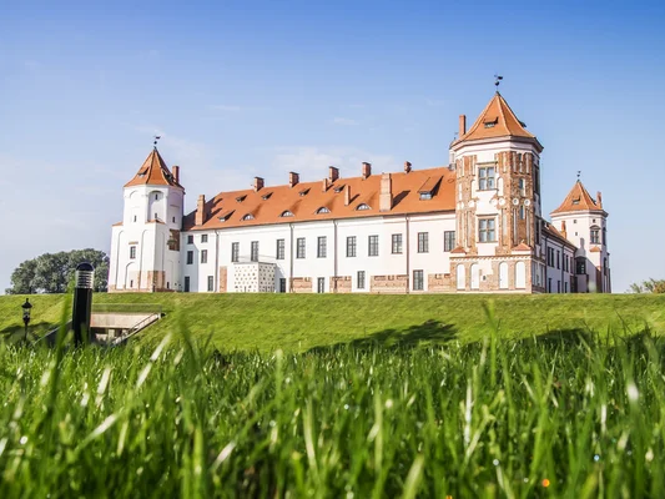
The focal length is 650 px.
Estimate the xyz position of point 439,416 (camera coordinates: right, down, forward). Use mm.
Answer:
(438, 679, 2638)

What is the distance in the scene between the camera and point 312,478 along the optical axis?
63.5 inches

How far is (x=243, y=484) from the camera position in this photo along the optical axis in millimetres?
1736

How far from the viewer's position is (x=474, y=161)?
43.6 metres

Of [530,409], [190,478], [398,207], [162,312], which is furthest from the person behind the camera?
[398,207]

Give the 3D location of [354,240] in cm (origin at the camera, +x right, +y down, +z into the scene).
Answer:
(183, -76, 5264)

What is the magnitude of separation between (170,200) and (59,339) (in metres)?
59.0

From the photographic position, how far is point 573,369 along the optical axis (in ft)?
12.2

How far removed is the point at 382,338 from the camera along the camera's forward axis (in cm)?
2458

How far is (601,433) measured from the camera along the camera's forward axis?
1.98 m

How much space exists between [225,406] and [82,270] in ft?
41.9

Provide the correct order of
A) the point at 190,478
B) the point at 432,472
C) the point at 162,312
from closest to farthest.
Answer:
1. the point at 190,478
2. the point at 432,472
3. the point at 162,312

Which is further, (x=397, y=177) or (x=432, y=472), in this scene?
(x=397, y=177)

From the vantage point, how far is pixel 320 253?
5408 cm

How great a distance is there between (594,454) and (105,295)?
46.9 metres

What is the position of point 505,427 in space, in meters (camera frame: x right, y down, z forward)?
(0.62, 0.64, 2.33)

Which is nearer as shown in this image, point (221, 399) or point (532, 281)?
point (221, 399)

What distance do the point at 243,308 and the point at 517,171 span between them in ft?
67.3

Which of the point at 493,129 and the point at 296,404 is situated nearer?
the point at 296,404

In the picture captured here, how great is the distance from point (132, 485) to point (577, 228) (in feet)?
246

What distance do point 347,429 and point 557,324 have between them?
80.6 feet

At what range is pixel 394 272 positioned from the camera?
1984 inches

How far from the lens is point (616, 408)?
2.59 metres
